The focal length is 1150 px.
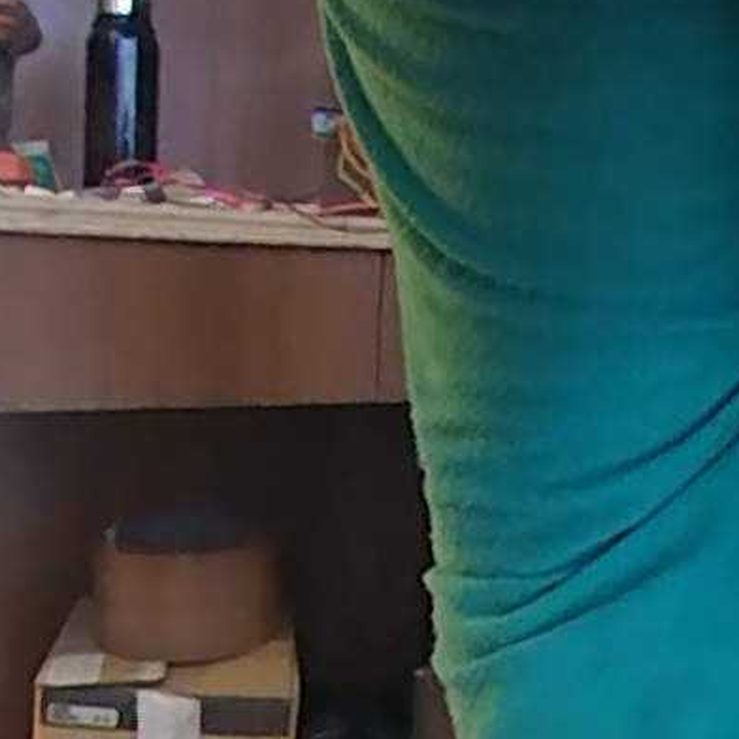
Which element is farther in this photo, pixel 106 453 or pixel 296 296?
pixel 106 453

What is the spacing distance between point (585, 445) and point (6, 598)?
1.366m

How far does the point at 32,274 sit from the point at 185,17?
648mm

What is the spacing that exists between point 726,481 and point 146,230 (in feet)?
2.478

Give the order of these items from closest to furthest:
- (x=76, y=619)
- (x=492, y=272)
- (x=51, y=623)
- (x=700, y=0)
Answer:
(x=700, y=0) → (x=492, y=272) → (x=76, y=619) → (x=51, y=623)

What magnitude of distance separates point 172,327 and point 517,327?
0.735 metres

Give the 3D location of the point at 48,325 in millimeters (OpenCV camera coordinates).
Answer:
(-256, -35, 911)

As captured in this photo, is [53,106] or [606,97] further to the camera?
[53,106]

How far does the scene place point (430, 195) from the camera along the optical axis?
262mm

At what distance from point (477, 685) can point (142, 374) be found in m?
0.711

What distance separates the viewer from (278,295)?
3.318 feet

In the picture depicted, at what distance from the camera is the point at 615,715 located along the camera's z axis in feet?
0.890

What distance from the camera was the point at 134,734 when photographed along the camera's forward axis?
114.9 cm

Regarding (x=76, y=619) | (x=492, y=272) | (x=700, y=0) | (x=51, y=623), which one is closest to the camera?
(x=700, y=0)

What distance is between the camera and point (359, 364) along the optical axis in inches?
42.43

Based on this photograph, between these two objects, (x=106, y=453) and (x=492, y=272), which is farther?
(x=106, y=453)

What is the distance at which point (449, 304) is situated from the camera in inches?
10.65

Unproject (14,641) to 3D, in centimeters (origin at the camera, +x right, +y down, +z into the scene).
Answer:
(-48.1, 36.8, 152.7)

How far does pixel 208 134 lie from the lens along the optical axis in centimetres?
149.8

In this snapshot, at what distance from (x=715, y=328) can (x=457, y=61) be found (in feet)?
0.272

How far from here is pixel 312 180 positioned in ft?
5.427

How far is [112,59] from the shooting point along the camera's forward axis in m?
1.230

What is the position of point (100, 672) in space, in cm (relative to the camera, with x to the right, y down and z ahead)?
(-28.3, 31.8, 119.0)
